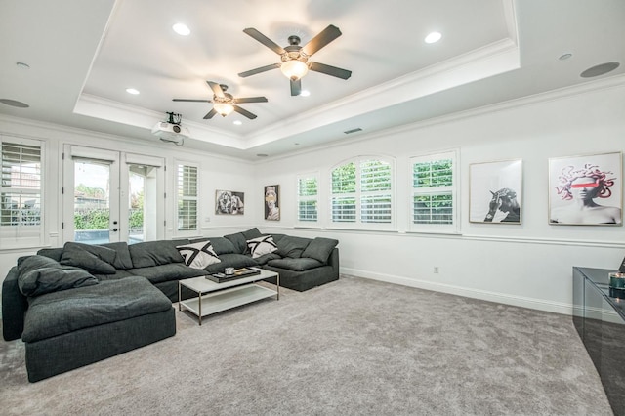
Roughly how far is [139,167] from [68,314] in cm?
401

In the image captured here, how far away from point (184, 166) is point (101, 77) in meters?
2.64

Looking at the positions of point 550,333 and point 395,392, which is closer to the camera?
point 395,392

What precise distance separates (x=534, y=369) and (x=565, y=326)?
4.17 ft

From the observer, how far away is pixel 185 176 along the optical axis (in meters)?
6.10

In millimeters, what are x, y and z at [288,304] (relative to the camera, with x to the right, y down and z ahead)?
(-345, 1388, 3881)

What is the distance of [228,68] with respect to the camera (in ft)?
11.2

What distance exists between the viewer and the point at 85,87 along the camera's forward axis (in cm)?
383

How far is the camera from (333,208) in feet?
19.2

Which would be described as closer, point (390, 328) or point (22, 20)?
point (22, 20)

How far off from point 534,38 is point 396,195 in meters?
2.83

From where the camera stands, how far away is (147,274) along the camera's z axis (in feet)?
13.0

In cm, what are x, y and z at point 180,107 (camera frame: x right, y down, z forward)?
(-227, -172, 461)

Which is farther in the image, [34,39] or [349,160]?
[349,160]

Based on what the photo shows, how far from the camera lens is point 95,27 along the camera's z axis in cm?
223

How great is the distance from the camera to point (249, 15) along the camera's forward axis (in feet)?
8.22

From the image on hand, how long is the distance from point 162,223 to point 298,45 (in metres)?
4.65

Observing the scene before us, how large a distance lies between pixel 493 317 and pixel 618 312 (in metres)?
1.64

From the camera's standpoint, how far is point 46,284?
2.70 metres

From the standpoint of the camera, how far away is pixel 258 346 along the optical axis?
267 centimetres

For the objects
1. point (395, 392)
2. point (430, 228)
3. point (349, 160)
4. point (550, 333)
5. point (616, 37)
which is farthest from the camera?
point (349, 160)

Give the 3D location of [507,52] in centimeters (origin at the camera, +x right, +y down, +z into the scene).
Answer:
(211, -169, 292)

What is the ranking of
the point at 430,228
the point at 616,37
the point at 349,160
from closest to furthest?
the point at 616,37, the point at 430,228, the point at 349,160
